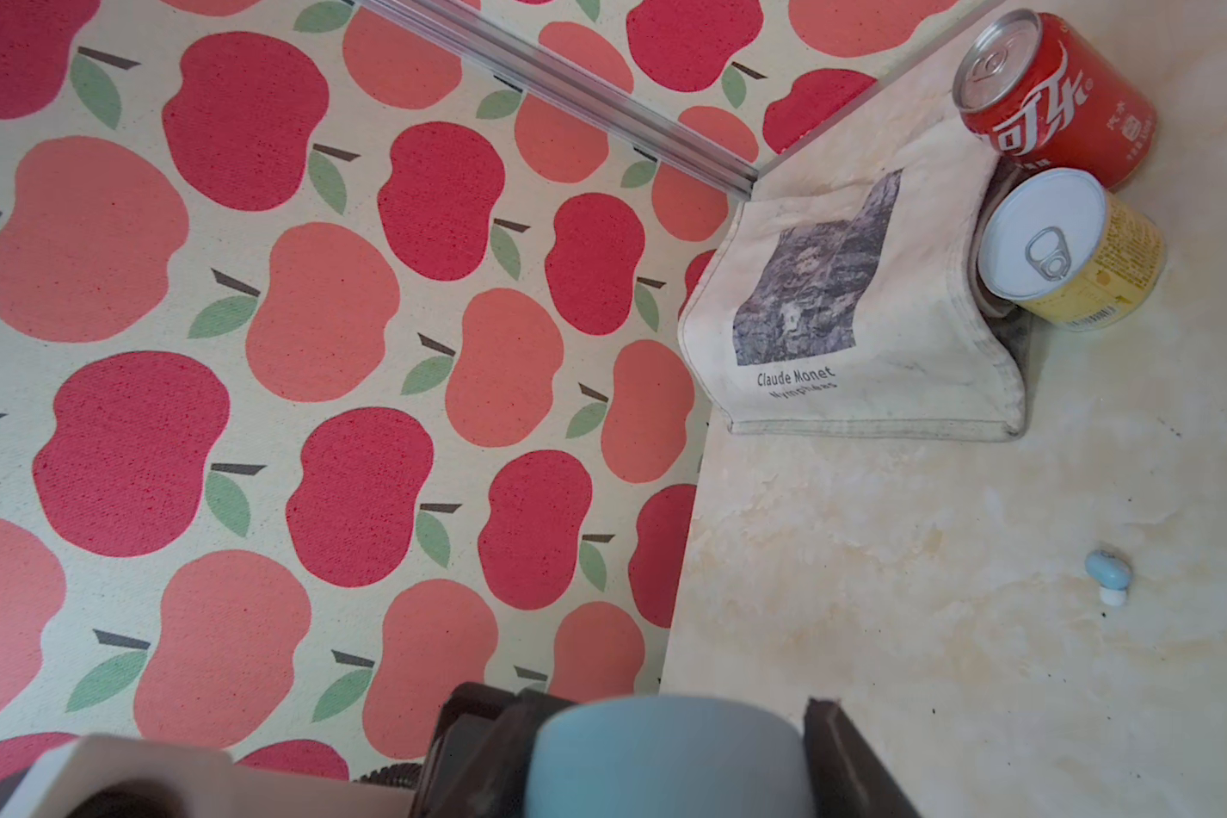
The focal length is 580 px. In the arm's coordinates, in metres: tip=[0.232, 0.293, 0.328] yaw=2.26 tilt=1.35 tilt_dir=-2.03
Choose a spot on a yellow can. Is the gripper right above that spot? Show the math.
Yellow can: pixel (1102, 271)
Spot straight below the gripper: (668, 740)
Error right in the image: about 0.020 m
Error up in the image: about 0.235 m
Image right, in the arm's axes = (cos(yaw), sin(yaw)) = (cos(2.26), sin(2.26)) = (-0.636, 0.772)
Image up, in the arm's axes = (-sin(yaw), cos(yaw)) = (-0.772, -0.636)
Move = error right * image right + error up * image up = 0.020 * (-0.636, 0.772) + 0.235 * (-0.772, -0.636) = (-0.194, -0.134) m
Goal = tip + move = (0.232, 0.293) + (-0.194, -0.134) = (0.038, 0.159) m
Length of the move = sqrt((-0.194)^2 + (-0.134)^2) = 0.236 m
Lined up (within 0.02 m)? 0.236 >= 0.02, so no
